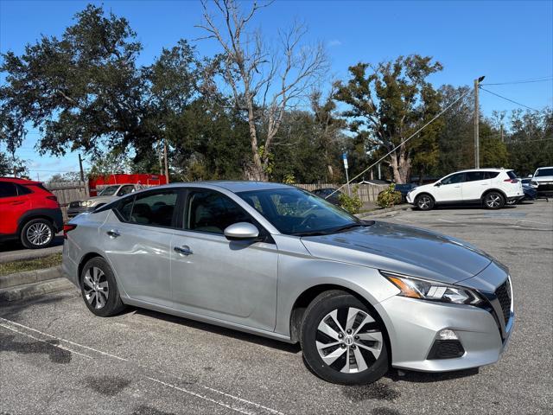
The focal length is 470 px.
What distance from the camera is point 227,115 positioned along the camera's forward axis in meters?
24.8

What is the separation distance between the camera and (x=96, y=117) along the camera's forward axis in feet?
80.3

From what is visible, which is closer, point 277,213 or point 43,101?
point 277,213

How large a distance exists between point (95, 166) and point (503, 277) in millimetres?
32966

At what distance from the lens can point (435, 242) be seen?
13.5 ft

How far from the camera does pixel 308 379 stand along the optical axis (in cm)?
364

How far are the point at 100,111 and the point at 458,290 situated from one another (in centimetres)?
2382

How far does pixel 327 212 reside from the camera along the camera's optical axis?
480cm

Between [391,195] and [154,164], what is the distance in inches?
789

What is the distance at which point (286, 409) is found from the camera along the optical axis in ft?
10.5

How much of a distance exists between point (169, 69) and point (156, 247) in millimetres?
22091

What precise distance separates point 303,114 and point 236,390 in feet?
131

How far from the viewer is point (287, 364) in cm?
396

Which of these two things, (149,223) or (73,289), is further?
(73,289)

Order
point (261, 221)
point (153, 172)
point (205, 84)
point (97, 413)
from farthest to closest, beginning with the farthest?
point (153, 172) → point (205, 84) → point (261, 221) → point (97, 413)

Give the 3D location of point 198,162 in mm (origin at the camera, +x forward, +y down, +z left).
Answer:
(39406, -3734, 6561)

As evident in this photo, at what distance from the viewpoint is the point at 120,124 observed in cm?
2544

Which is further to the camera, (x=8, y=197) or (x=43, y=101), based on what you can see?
(x=43, y=101)

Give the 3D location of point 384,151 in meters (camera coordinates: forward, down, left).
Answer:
(50.12, -5.95, -11.57)

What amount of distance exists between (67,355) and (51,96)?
2383 centimetres

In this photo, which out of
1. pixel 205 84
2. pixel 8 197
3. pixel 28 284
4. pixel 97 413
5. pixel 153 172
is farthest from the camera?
pixel 153 172

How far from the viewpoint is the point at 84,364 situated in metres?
4.07

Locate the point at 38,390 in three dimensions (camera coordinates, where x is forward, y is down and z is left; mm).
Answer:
(3598, 1400, 1824)
